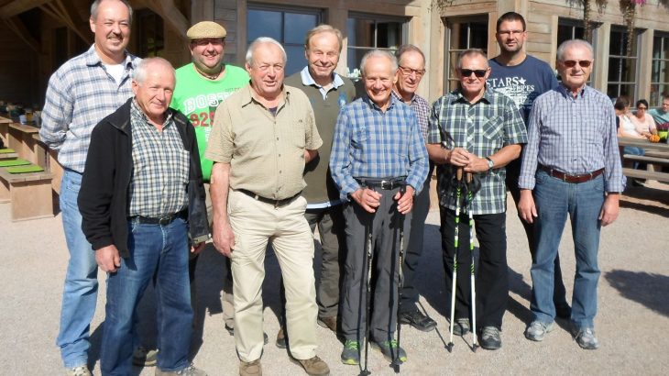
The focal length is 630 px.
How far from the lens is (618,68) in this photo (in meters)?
10.9

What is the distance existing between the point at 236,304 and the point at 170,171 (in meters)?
0.77

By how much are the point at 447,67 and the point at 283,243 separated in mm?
6811

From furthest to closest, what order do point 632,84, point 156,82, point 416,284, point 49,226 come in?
point 632,84
point 49,226
point 416,284
point 156,82

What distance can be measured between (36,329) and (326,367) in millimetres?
1828

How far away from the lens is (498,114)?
3529 mm

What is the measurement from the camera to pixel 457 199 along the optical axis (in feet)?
11.8

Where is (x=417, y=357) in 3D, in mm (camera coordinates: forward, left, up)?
(3471, -454, -925)

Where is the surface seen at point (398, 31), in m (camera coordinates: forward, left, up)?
(9.20, -0.92, 2.27)

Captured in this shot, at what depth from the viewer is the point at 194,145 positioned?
296 cm

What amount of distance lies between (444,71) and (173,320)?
285 inches

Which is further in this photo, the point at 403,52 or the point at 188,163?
the point at 403,52

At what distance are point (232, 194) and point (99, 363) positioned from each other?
3.84 ft

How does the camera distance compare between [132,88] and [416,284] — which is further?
[416,284]

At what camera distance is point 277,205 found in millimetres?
3133

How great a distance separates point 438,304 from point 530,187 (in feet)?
3.77

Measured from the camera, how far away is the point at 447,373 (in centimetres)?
328

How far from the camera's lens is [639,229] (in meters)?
6.62

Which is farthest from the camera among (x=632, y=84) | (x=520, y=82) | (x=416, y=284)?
(x=632, y=84)

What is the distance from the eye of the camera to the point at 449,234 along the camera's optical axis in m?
3.71

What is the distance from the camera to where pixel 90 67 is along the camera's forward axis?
304 cm

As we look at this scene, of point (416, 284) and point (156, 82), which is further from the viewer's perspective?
point (416, 284)

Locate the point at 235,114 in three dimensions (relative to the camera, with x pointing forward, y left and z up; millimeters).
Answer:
(3004, 467, 349)
